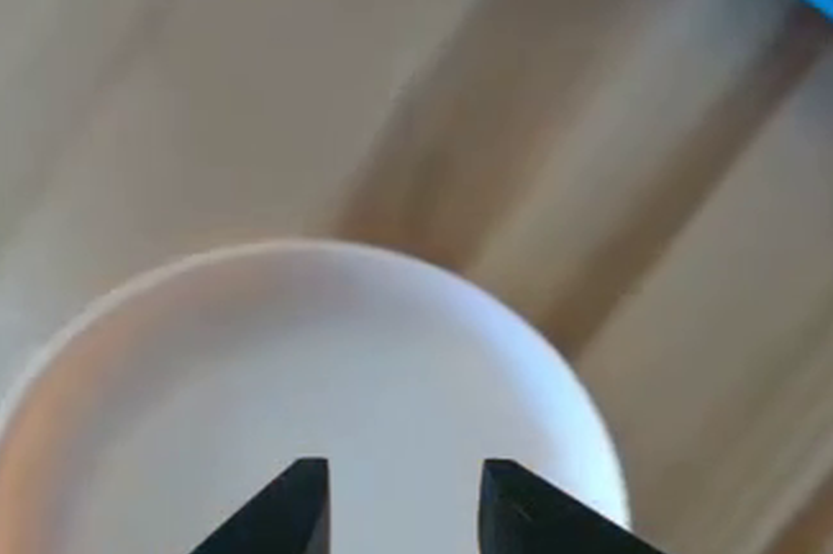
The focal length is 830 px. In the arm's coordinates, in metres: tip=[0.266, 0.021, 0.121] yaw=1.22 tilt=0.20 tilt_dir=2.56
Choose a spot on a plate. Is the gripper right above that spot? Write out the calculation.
Plate: at (278, 350)
Spot straight below the gripper: (354, 350)
Error right in the image ≈ -0.022 m
Error up in the image ≈ -0.001 m
Image right, in the arm's axes = (cos(yaw), sin(yaw)) = (cos(1.22), sin(1.22)) = (0.344, 0.939)
Image up, in the arm's axes = (-sin(yaw), cos(yaw)) = (-0.939, 0.344)
Move = error right × image right + error up × image up = -0.022 × (0.344, 0.939) + (-0.001) × (-0.939, 0.344) = (-0.007, -0.021) m
New position = tip + move = (0.266, 0.021) + (-0.007, -0.021) = (0.259, 0.000) m
Length of the move = √((-0.007)² + (-0.021)²) = 0.022 m
Lined up (within 0.02 m)? 0.022 ≥ 0.02, so no
